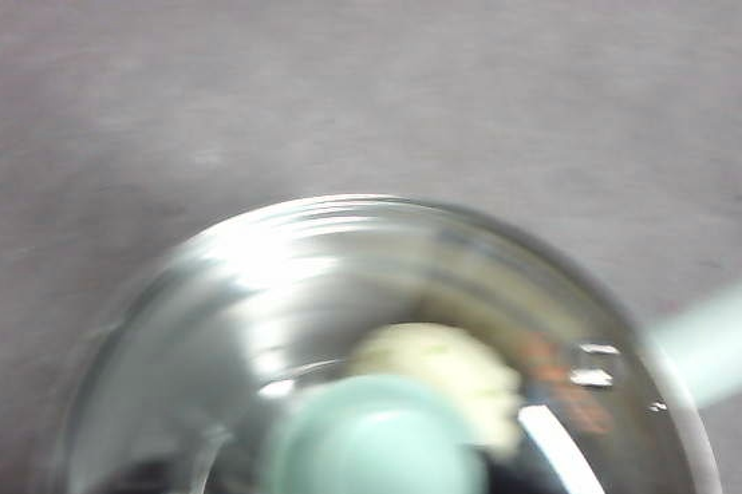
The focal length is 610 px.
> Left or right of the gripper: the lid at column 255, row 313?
Left
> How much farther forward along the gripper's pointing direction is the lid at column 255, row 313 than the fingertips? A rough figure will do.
Approx. 5 cm
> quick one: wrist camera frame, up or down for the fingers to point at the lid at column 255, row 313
Up
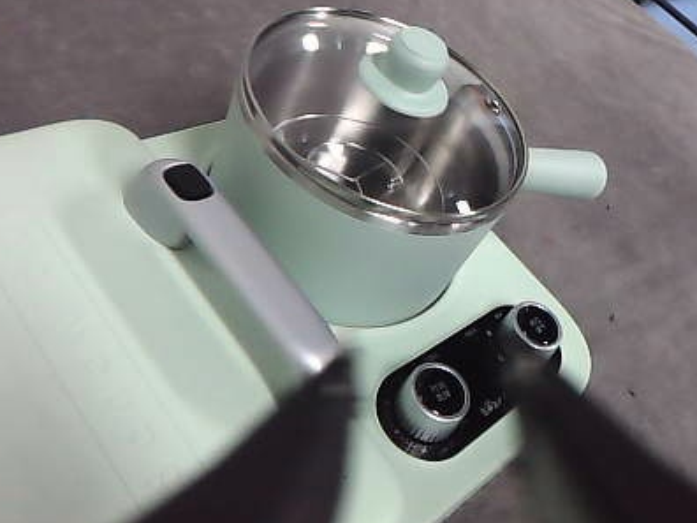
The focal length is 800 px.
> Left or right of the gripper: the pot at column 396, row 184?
Left
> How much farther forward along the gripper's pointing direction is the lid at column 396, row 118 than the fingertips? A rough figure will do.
Approx. 30 cm
